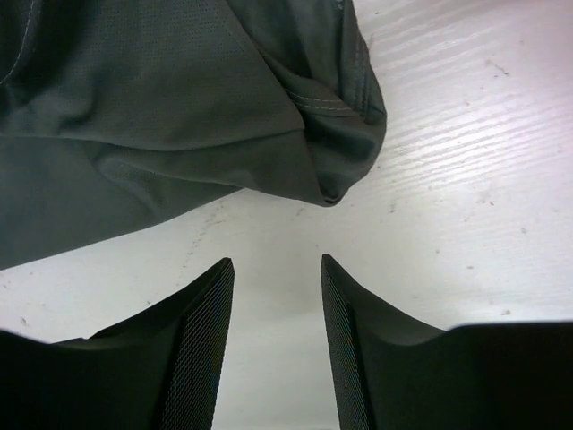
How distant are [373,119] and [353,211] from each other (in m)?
0.052

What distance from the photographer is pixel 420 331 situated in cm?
7.2

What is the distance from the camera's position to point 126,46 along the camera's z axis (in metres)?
0.150

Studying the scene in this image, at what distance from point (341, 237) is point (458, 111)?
84 millimetres

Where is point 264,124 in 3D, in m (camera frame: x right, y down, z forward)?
(-0.010, -0.040, 0.152)

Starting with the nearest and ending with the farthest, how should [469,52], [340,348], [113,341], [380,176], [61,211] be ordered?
[113,341] → [340,348] → [469,52] → [380,176] → [61,211]

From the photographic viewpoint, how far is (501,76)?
145mm

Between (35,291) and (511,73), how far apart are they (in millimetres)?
307

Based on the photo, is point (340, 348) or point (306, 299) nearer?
point (340, 348)

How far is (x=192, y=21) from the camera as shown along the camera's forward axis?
0.142 m

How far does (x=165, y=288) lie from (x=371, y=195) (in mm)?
143

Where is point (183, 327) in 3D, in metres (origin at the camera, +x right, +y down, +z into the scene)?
(-0.025, 0.026, 0.085)

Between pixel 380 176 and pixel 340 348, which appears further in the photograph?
pixel 380 176

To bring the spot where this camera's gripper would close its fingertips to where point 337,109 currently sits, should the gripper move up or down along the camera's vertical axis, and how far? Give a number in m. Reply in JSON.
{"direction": "up", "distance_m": 0.064}

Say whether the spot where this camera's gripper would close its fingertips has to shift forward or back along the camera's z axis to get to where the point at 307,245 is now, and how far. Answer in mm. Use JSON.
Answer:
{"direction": "forward", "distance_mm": 49}

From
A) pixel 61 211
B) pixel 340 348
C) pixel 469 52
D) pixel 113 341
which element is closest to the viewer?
pixel 113 341

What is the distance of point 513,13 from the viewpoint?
0.438ft

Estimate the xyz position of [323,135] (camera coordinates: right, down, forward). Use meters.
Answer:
(0.015, -0.036, 0.152)

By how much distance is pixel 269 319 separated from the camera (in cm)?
23.3

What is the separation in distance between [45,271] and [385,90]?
237 millimetres

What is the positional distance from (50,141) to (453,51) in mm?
195

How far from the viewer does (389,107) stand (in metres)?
0.156

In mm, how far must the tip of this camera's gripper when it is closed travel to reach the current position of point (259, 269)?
64

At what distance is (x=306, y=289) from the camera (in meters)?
0.216

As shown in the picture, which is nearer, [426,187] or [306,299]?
[426,187]

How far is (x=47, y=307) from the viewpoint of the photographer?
0.250 meters

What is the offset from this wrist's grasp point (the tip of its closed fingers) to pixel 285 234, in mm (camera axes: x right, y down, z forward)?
(3, -10, 47)
